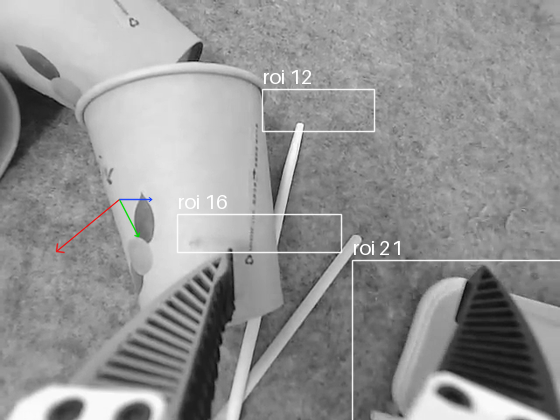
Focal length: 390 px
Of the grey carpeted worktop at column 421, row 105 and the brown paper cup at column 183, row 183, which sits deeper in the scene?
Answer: The more distant is the grey carpeted worktop.
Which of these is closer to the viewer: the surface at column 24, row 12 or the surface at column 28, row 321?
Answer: Going with the surface at column 24, row 12.
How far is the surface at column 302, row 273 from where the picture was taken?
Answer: I'd say 19.8 cm.
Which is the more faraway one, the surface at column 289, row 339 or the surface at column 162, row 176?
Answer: The surface at column 289, row 339 is the farther one.
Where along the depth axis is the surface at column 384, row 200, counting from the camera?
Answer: Estimated at 21.9 cm.
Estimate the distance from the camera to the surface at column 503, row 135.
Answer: The depth is 25.2 cm.
